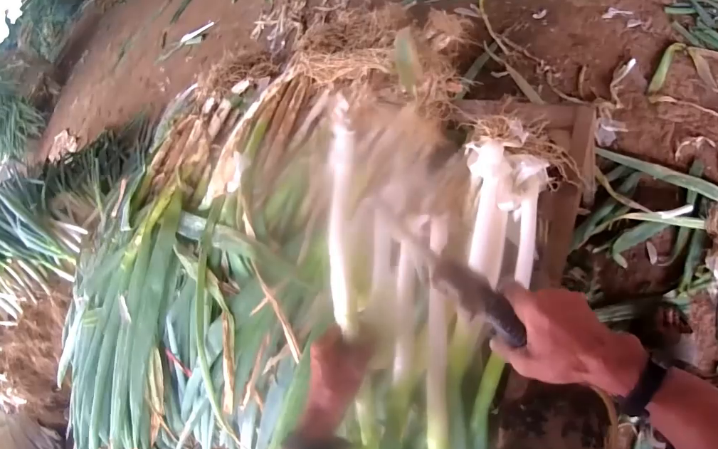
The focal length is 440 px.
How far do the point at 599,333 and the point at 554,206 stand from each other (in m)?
0.260

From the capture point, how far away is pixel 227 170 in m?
0.710

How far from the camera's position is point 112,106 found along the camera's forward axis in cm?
218.5

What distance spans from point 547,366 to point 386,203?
1.087 feet

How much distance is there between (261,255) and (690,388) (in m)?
0.600

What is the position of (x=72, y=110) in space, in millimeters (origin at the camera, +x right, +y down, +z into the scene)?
(-2072, -797, 2547)

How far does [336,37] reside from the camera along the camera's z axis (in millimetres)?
804

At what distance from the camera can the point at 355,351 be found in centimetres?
48.3

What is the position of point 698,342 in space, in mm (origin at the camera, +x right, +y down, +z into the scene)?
(650, 232, 635)

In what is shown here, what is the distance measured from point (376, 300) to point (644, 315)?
562 millimetres

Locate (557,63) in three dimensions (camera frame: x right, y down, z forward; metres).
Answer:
(0.517, -0.439, 1.025)

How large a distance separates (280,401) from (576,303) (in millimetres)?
477

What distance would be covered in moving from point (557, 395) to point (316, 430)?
25.6 cm

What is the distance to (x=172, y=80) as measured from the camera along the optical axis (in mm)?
2034

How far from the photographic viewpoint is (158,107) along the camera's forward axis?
189.2 centimetres

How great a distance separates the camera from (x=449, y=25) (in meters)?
0.756

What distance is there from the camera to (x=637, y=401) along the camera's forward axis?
29.9 centimetres

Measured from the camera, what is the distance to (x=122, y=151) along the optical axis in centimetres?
194.8
